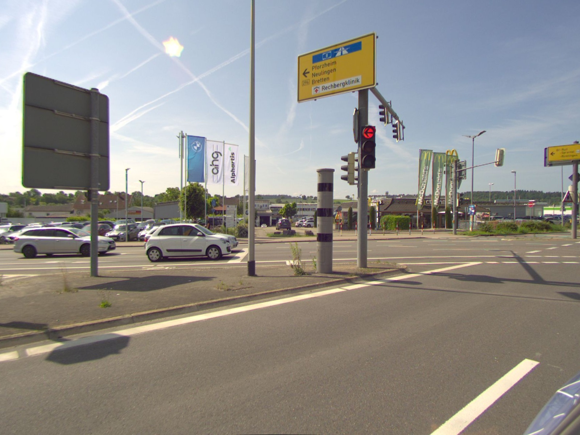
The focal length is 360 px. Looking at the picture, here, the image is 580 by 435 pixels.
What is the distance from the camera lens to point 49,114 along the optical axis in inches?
364

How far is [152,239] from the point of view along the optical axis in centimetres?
1493

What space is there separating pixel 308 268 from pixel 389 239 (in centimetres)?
1648

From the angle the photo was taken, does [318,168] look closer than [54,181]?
Yes

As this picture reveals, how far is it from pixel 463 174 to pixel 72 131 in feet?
96.3

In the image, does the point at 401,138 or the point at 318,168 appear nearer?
the point at 318,168

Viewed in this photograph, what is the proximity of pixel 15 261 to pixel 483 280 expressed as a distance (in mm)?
18631

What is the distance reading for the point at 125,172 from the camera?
27073mm

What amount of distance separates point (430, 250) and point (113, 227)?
24.3m

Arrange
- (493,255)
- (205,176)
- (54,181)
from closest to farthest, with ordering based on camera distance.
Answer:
(54,181) → (493,255) → (205,176)

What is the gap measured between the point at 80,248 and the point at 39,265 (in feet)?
11.2

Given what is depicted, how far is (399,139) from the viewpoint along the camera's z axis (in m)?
18.2

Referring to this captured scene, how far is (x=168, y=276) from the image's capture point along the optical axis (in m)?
9.43

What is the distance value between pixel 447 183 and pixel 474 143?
14.2 m

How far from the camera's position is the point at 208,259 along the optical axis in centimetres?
1527

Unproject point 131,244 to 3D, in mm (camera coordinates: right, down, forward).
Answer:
(-11274, 1817, 25253)

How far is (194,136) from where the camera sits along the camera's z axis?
92.4 feet

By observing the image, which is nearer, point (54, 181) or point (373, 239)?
point (54, 181)

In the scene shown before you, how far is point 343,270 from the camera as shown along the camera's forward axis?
9453mm

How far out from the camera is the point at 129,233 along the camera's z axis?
28883 millimetres

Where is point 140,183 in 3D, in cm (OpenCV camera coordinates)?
(-1830, -403, 4352)

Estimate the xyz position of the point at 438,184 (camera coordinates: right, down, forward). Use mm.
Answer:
(17794, -3793, 43714)

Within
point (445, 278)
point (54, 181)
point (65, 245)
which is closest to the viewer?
point (445, 278)
